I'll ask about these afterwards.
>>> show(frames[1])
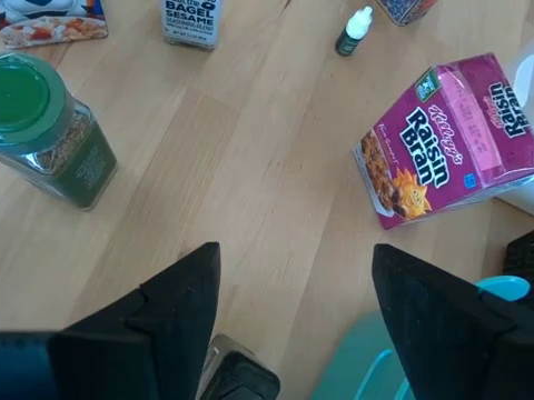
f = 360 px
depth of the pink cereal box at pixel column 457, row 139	0.185 m
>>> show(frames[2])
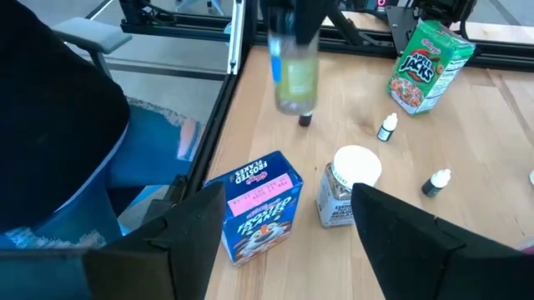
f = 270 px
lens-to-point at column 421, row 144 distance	0.409 m
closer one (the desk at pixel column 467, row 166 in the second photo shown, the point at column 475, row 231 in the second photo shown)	the point at column 475, row 231 in the second photo shown
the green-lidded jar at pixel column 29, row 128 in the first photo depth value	0.151 m
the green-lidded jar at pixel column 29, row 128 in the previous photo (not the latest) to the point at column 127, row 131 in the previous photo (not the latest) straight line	0.119 m
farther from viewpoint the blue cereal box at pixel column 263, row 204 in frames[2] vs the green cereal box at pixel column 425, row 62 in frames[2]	the green cereal box
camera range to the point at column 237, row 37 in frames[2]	0.503 m
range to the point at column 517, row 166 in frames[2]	0.386 m
